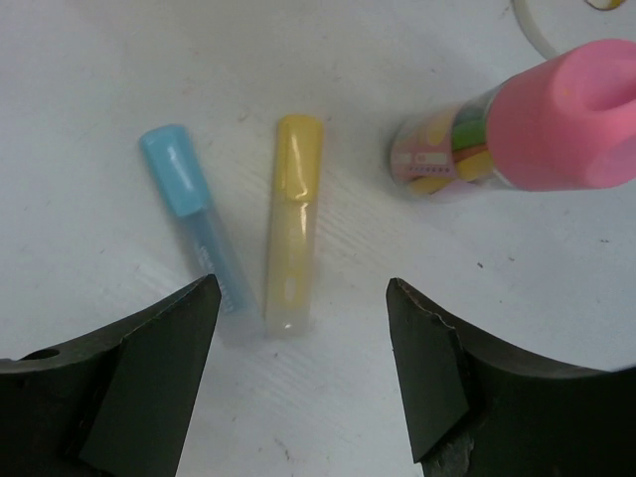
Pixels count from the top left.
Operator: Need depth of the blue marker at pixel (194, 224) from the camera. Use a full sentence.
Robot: In this image, the depth of the blue marker at pixel (194, 224) is roughly 19.1 cm.
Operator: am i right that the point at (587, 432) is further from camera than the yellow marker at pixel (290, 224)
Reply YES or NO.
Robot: NO.
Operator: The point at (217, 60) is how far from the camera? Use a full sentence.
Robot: In camera coordinates, the point at (217, 60) has a depth of 20.1 cm.
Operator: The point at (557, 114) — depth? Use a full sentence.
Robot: The image puts the point at (557, 114) at a depth of 10.3 cm.
